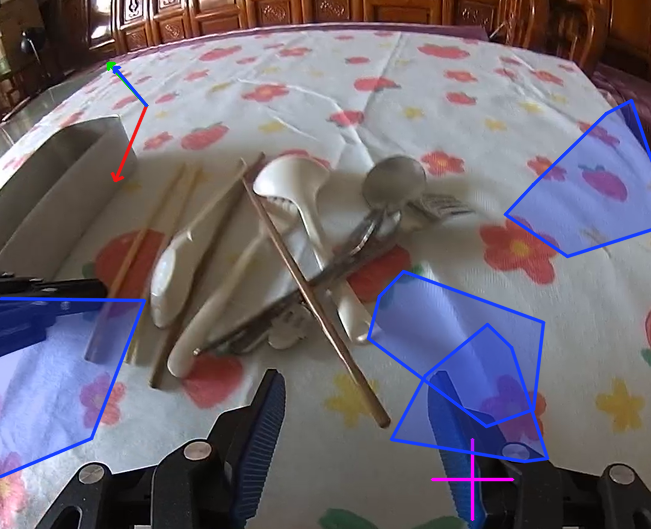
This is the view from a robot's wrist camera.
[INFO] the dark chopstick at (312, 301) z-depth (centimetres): 18.6
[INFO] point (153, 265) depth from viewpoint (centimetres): 23.3
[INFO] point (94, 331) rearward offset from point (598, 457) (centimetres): 7.6
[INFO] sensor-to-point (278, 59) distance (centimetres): 49.5
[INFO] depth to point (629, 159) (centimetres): 27.9
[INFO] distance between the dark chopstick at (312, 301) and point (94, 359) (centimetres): 14.0
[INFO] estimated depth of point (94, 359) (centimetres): 18.8
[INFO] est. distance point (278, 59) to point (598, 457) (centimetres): 58.2
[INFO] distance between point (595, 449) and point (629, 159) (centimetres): 31.5
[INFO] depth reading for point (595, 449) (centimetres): 12.5
